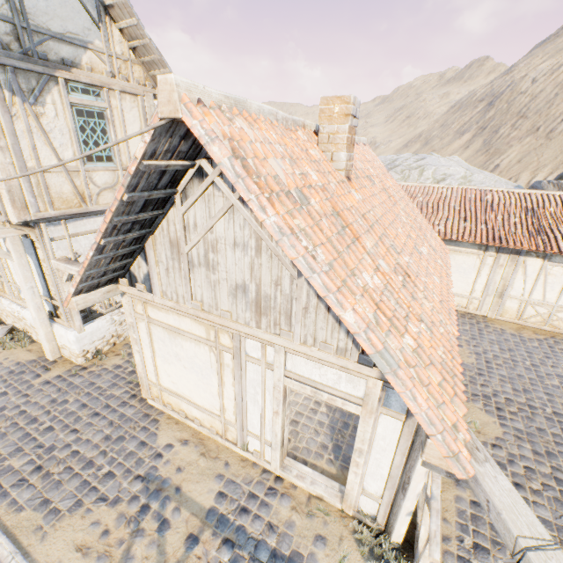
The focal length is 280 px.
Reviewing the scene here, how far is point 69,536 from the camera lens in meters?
4.35

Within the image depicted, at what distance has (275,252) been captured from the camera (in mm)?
3527

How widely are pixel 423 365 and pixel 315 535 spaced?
11.7 ft

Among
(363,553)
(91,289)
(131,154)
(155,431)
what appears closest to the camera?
(363,553)

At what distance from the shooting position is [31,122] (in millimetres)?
5859

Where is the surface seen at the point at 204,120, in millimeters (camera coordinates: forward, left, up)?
(2486, 680, 1418)

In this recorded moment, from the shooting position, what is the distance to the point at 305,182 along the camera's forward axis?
135 inches

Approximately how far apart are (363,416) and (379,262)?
6.96 ft

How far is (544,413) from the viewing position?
682cm

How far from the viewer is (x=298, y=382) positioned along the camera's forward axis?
427 centimetres

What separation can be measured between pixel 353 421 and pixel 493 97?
71.4 m

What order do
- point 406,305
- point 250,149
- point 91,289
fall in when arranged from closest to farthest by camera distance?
point 250,149 → point 406,305 → point 91,289

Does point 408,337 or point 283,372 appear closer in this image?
point 408,337

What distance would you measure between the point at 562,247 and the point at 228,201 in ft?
35.6

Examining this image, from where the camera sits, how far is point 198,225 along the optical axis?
4.01m

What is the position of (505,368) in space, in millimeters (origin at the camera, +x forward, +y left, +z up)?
(8305, -6605, -2556)

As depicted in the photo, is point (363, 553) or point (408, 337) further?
point (363, 553)

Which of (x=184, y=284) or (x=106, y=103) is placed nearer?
(x=184, y=284)

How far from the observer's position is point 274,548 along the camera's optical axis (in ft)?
14.1

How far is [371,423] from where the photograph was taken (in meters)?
3.85

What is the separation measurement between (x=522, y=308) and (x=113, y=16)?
15374 mm

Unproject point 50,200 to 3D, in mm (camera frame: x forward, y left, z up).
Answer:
(6414, 5262, 1854)

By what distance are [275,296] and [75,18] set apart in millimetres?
7890
